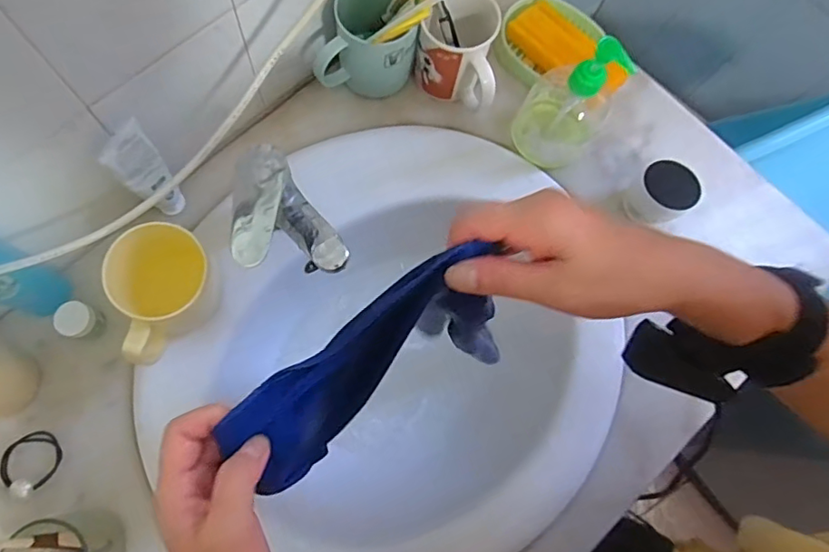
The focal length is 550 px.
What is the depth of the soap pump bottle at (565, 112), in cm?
55.4
